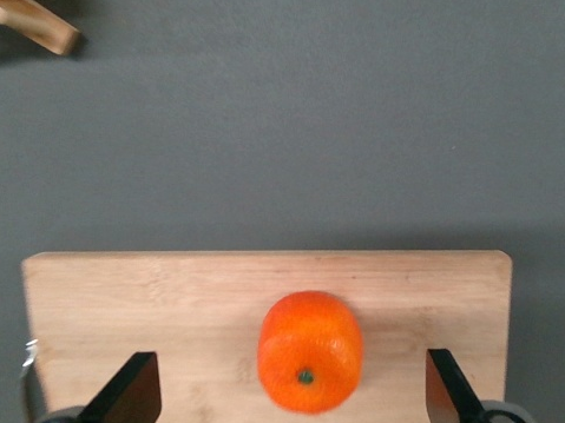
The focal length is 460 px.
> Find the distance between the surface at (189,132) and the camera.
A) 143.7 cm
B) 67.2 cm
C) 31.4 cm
C
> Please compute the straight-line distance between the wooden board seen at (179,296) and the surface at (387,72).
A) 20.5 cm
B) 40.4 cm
A
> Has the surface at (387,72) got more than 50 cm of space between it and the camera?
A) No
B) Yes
A
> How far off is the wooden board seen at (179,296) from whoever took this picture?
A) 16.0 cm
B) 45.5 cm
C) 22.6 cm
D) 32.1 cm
D
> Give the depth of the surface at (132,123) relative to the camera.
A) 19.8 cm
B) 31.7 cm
B
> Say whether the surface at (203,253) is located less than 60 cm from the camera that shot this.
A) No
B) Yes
B
